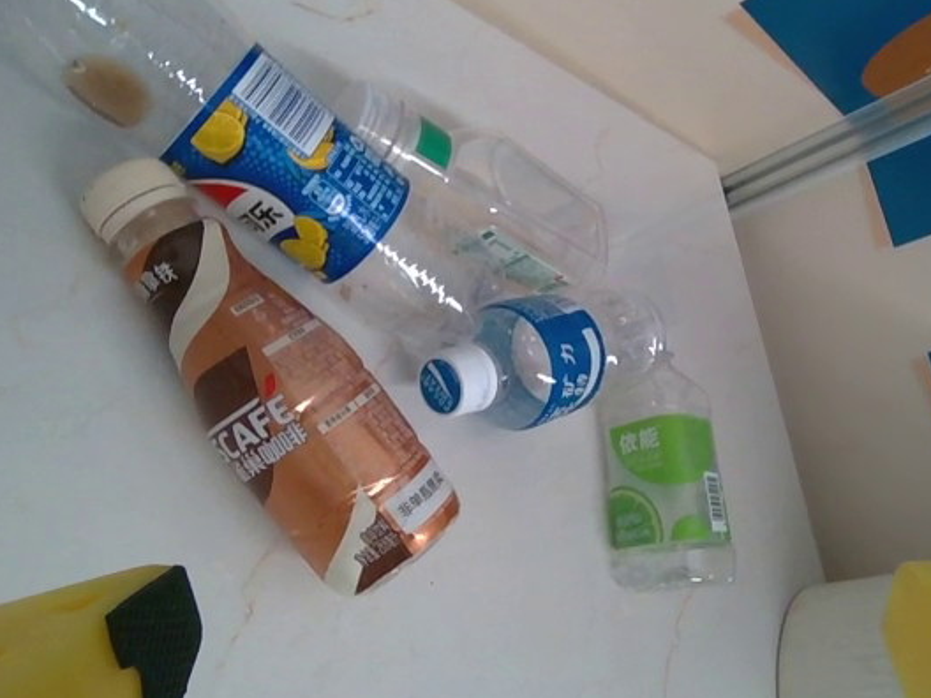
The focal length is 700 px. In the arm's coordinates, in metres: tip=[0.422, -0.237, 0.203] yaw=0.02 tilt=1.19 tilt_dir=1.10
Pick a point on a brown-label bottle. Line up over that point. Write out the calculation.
Brown-label bottle: pixel (307, 429)
Where the gripper would land: (65, 668)
Offset right in the image: about 0.034 m
Offset up in the image: about 0.069 m
Image right, in the arm's axes = (cos(yaw), sin(yaw)) = (cos(0.02), sin(0.02)) = (1.000, 0.020)
Image up, in the arm's axes = (-sin(yaw), cos(yaw)) = (-0.020, 1.000)
Move = offset right * image right + offset up * image up = 0.034 * (1.000, 0.020) + 0.069 * (-0.020, 1.000) = (0.033, 0.070) m
New position = tip + move = (0.422, -0.237) + (0.033, 0.070) = (0.455, -0.167) m
Length of the move = sqrt(0.033^2 + 0.070^2) = 0.077 m
Lined up before moving (within 0.02 m)? 0.077 >= 0.02, so no
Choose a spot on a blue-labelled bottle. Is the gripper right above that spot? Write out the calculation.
Blue-labelled bottle: pixel (543, 351)
Where the gripper would land: (65, 668)
Offset right in the image: about 0.140 m
Offset up in the image: about 0.135 m
Image right, in the arm's axes = (cos(yaw), sin(yaw)) = (cos(0.02), sin(0.02)) = (1.000, 0.020)
Image up, in the arm's axes = (-sin(yaw), cos(yaw)) = (-0.020, 1.000)
Move = offset right * image right + offset up * image up = 0.140 * (1.000, 0.020) + 0.135 * (-0.020, 1.000) = (0.137, 0.138) m
New position = tip + move = (0.422, -0.237) + (0.137, 0.138) = (0.559, -0.099) m
Length of the move = sqrt(0.137^2 + 0.138^2) = 0.194 m
Lined up (within 0.02 m)? 0.194 >= 0.02, so no
